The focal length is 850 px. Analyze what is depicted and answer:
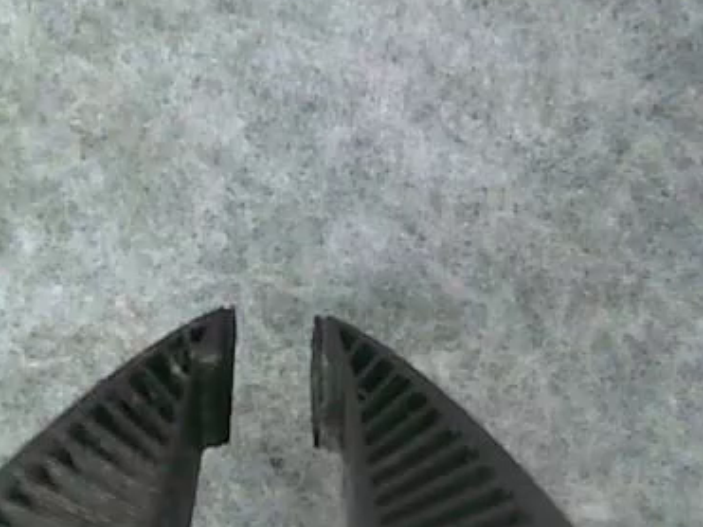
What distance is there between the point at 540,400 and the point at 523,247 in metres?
0.026

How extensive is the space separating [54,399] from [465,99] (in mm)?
86

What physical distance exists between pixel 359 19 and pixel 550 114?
0.126 feet

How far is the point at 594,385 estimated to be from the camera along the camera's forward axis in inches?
5.93

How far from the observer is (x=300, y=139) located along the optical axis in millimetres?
147

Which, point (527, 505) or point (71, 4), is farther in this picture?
point (71, 4)

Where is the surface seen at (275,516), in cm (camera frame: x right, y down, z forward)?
(-1.2, 4.1, 14.1)

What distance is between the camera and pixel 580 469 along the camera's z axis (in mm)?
149

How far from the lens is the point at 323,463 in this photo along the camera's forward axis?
0.469 ft

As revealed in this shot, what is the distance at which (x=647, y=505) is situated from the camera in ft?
0.493

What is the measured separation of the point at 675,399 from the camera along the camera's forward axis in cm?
15.3

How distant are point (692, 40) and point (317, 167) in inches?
2.93

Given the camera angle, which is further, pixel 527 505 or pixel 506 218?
pixel 506 218

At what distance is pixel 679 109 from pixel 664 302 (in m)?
0.036

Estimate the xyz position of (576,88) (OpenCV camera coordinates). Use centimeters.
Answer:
(4.1, -3.2, 15.5)

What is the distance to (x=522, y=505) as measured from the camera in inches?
3.76

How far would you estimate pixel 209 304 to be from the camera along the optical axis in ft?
0.467

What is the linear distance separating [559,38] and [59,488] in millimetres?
114

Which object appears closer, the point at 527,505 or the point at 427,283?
the point at 527,505

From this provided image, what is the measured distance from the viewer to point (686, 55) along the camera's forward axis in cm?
15.8

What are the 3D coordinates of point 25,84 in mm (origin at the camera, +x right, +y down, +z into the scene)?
(-55, -30, 141)
